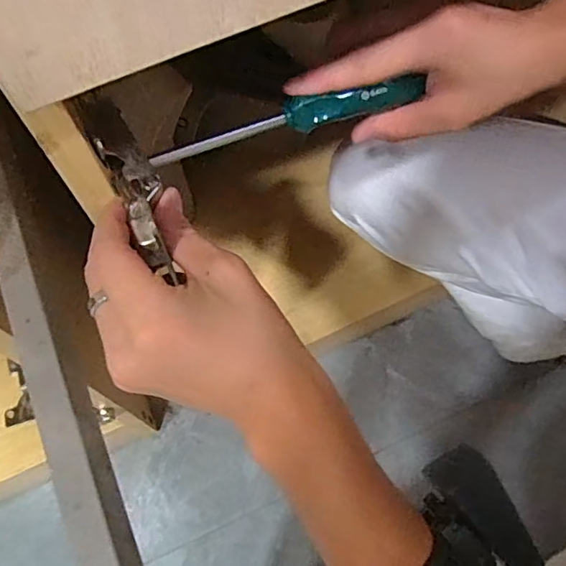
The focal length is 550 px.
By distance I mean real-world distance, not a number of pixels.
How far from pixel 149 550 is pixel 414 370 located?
0.397 meters

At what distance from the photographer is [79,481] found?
0.909ft

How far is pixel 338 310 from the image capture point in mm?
667

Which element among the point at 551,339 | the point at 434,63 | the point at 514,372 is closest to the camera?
the point at 434,63

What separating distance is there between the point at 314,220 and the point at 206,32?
1.698ft

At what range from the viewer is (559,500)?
2.163 feet

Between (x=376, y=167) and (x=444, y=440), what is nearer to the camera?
(x=376, y=167)

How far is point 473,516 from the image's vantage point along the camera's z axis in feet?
0.925

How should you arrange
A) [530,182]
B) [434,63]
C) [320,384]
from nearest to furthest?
[320,384] → [434,63] → [530,182]

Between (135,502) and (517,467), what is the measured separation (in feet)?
1.542

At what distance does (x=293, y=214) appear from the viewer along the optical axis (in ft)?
2.325

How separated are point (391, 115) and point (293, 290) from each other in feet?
1.223

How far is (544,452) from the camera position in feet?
2.248

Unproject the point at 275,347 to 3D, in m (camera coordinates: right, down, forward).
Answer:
(-0.003, 0.029, 0.253)

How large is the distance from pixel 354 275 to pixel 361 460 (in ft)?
1.375

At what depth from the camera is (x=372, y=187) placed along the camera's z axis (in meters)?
0.446

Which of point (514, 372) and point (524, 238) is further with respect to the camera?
point (514, 372)

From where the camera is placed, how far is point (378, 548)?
0.823 feet

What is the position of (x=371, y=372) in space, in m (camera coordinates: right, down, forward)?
(0.119, 0.120, 0.738)

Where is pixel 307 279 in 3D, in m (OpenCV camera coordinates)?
(0.031, -0.005, 0.694)

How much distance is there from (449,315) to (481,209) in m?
0.343

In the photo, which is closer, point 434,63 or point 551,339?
point 434,63

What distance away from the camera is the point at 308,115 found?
314 mm
